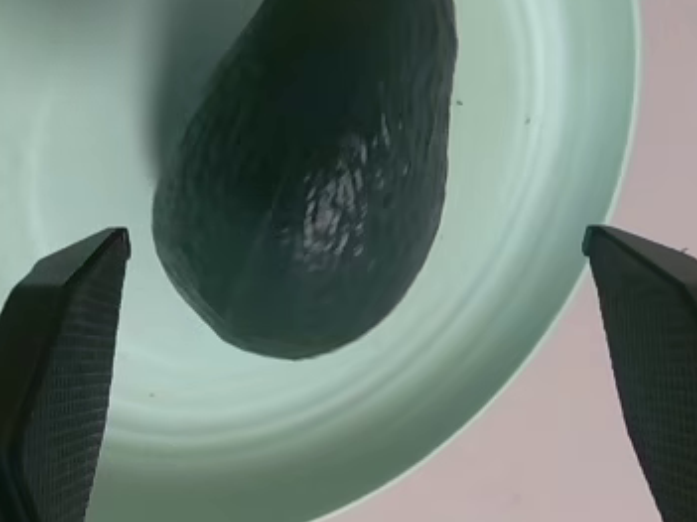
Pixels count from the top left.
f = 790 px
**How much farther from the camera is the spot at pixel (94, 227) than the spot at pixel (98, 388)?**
About 2.9 inches.

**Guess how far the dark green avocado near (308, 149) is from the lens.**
About 4.7 inches.

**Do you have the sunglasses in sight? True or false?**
False.

